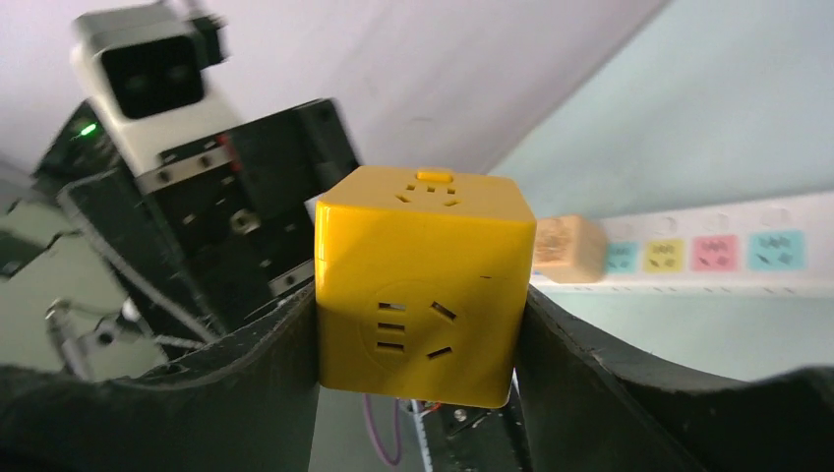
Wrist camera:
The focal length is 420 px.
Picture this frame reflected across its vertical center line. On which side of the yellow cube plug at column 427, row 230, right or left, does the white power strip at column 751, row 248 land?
left
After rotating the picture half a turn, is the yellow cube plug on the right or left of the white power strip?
right
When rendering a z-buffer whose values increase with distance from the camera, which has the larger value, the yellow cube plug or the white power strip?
the white power strip
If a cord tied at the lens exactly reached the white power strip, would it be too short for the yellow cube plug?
no
